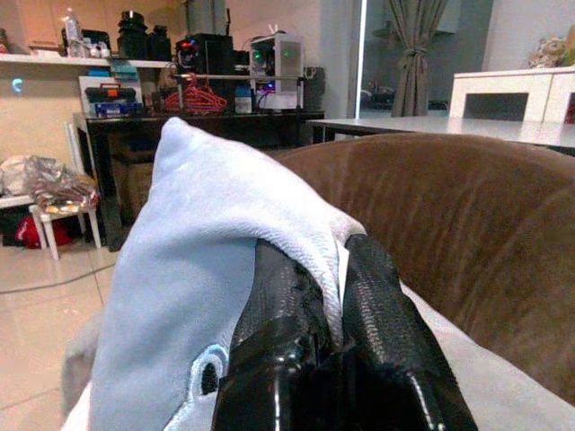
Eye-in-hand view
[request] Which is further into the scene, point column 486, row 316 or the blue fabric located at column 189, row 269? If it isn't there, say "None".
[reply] Point column 486, row 316.
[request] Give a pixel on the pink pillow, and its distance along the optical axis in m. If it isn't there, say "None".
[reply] None
